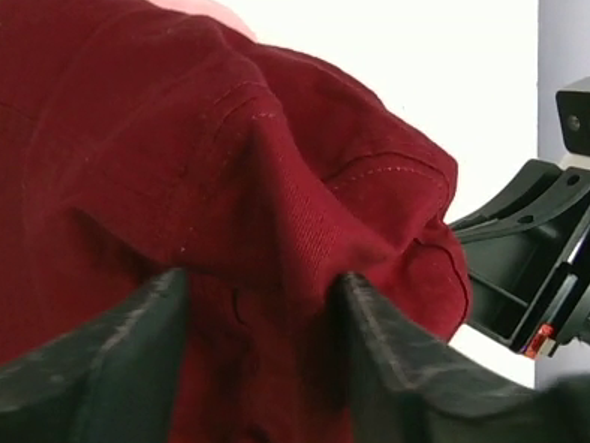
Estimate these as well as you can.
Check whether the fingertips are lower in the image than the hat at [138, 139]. Yes.
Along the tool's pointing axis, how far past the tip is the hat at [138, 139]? 1.0 inches or so.
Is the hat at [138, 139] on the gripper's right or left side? Left, no doubt.
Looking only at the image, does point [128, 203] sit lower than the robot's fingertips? No.
